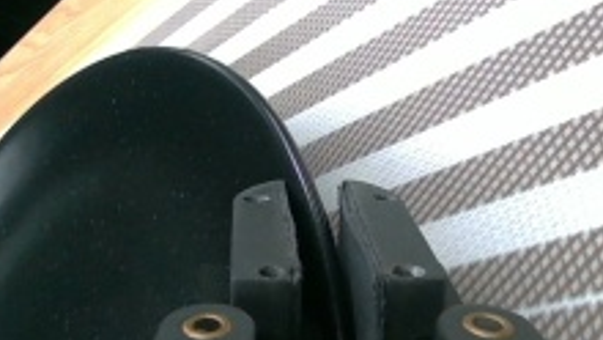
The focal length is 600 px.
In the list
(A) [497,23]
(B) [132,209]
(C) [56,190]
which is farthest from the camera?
(C) [56,190]

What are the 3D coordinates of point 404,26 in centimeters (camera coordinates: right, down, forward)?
(2.7, -3.7, 15.9)

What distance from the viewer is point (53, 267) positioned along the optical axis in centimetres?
20.1

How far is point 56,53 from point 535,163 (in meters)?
0.277

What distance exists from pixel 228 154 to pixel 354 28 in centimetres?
5.1

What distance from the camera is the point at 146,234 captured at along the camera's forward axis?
0.177 m

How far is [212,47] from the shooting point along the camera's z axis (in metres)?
0.218

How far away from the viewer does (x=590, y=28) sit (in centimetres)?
12.5

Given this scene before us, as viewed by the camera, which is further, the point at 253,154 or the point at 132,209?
the point at 132,209

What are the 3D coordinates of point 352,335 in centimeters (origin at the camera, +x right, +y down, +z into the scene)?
(0.7, 2.4, 8.6)

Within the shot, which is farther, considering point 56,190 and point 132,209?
point 56,190

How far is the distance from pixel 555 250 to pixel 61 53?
0.279m

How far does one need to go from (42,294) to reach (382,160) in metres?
0.129

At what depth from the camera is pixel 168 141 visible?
17.9 cm

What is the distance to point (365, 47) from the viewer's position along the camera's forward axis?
166mm

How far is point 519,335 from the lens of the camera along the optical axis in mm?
66

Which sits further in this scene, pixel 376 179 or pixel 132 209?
pixel 132 209

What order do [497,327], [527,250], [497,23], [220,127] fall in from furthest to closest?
[220,127] → [497,23] → [527,250] → [497,327]

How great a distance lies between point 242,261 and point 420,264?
2.3cm

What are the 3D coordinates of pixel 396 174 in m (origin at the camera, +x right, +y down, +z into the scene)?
(0.022, 0.001, 0.144)

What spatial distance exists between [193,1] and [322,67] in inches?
3.50

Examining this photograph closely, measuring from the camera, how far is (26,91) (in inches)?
13.13

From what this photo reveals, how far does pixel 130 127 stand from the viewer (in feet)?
0.629
